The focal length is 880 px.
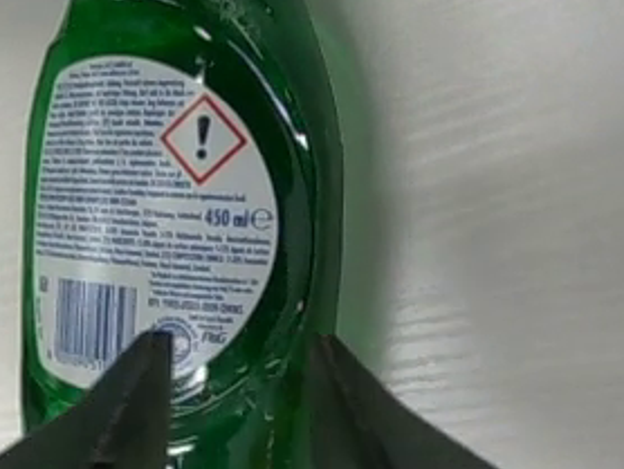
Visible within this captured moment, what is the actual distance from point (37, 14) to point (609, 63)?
176mm

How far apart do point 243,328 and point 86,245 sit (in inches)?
1.78

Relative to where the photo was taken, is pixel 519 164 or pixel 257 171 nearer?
pixel 257 171

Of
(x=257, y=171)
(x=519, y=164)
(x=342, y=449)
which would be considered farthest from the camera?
(x=519, y=164)

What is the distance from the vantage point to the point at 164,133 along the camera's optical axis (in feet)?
0.688

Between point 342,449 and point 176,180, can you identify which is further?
point 176,180

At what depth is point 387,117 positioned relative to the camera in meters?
0.239

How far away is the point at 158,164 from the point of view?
21.1 cm

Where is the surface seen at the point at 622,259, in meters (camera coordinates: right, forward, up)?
(0.075, 0.220, -0.006)

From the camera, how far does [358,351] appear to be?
9.73 inches

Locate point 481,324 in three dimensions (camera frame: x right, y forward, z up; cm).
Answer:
(4.4, 23.4, -2.4)

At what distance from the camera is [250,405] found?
21.3 cm

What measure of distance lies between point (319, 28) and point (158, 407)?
0.146 metres

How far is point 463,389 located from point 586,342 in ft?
0.112

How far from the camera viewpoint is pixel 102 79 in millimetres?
214

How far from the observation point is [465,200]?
0.765 ft

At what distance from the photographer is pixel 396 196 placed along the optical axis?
0.788 ft

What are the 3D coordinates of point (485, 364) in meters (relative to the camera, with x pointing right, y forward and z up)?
(0.045, 0.234, -0.034)

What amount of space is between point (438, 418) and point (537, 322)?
0.123 feet

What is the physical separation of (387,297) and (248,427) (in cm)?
5.5

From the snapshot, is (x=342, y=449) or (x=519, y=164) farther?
(x=519, y=164)

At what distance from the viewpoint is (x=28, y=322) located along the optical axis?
231 millimetres

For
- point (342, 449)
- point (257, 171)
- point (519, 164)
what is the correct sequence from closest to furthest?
point (342, 449) < point (257, 171) < point (519, 164)
